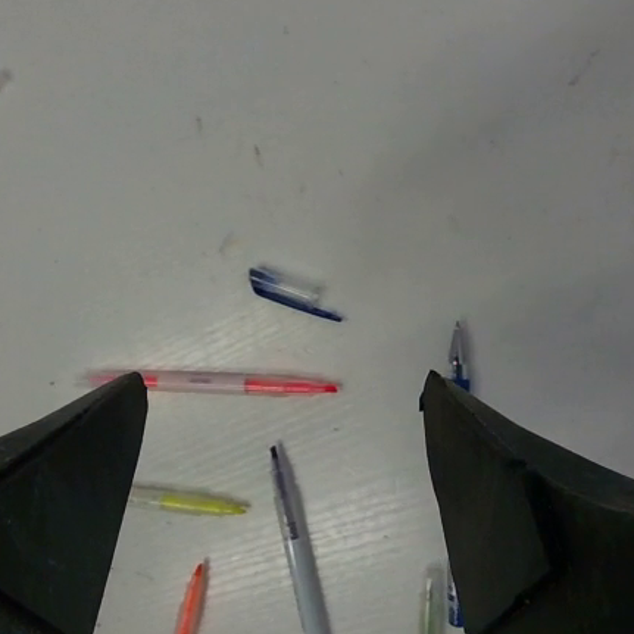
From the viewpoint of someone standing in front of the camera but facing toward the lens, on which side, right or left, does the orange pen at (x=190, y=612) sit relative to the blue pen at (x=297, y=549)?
right
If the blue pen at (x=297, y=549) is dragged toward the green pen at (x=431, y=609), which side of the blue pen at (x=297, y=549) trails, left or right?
left
